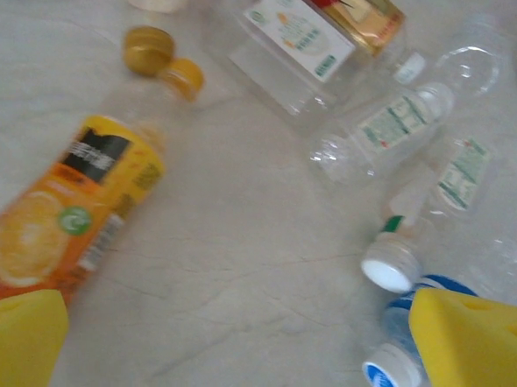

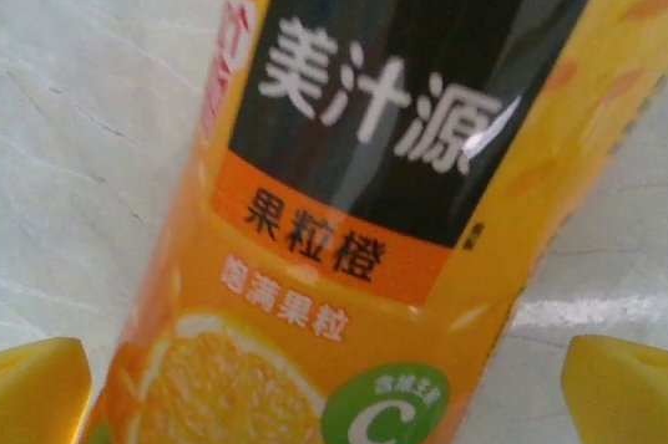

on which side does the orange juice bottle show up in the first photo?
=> Left
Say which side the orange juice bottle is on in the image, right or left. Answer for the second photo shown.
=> Right
